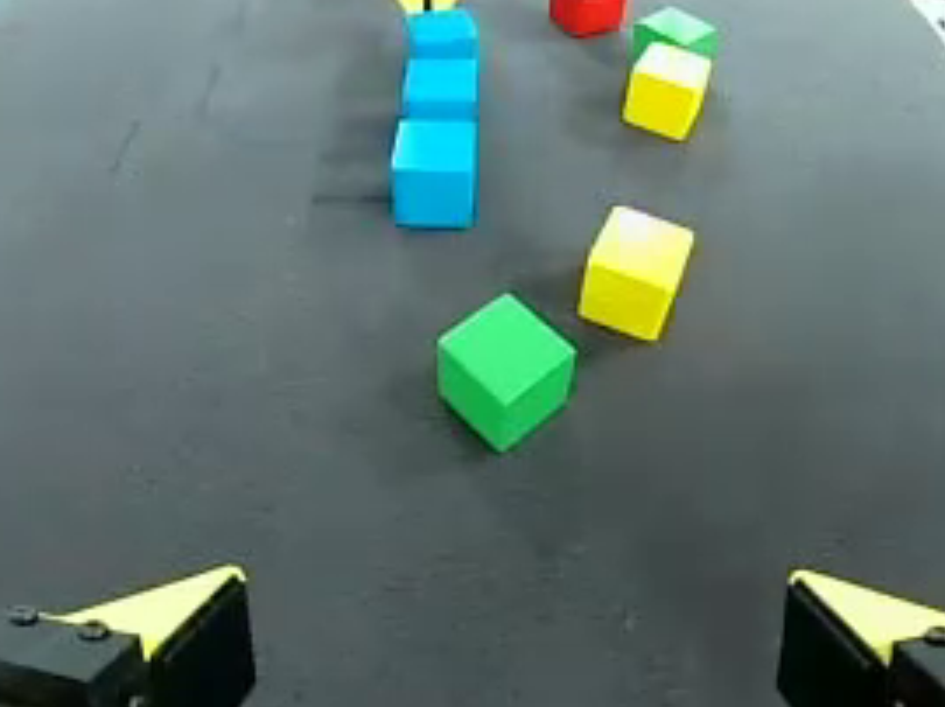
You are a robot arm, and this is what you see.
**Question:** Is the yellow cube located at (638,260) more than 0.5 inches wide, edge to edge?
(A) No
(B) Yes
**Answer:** (B) Yes

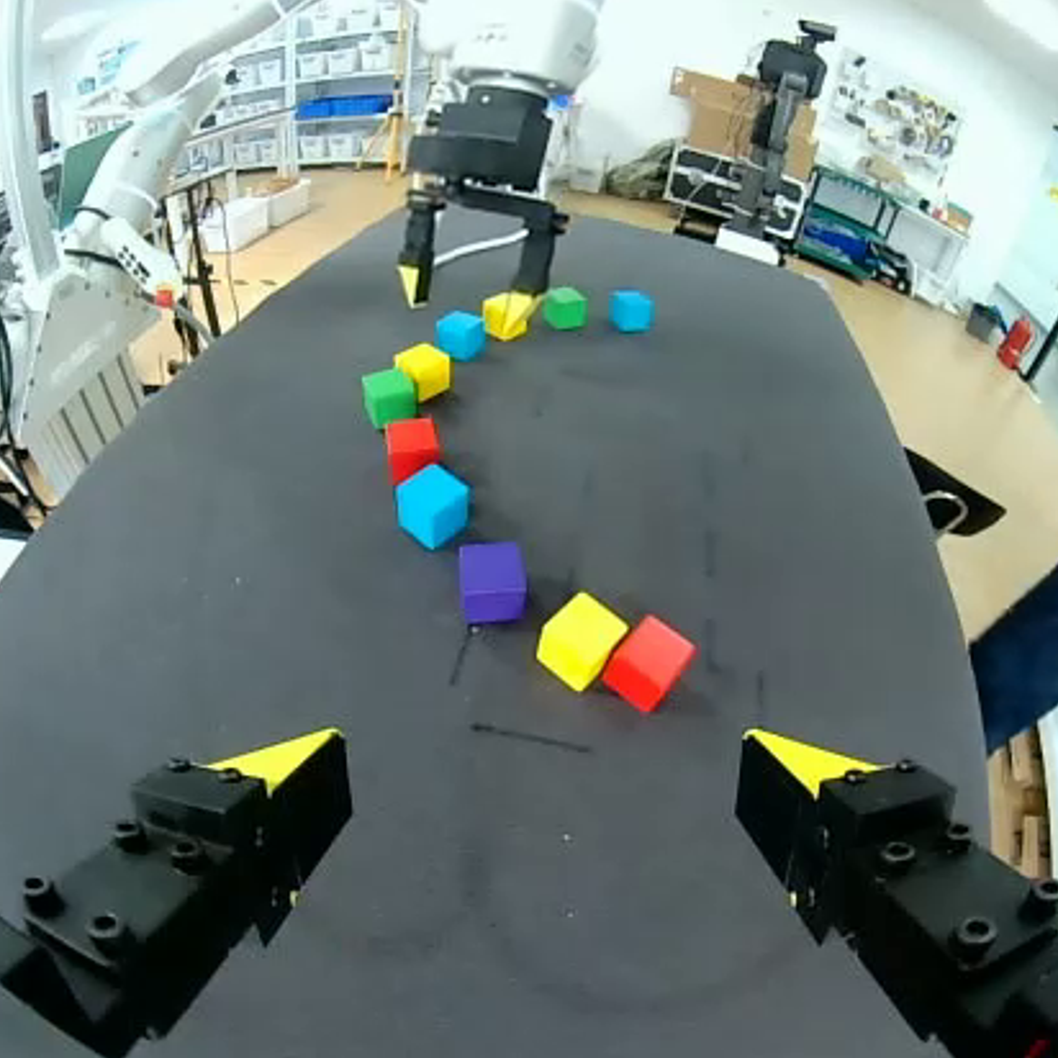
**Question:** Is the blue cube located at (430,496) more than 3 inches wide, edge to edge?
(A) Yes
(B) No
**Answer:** (B) No

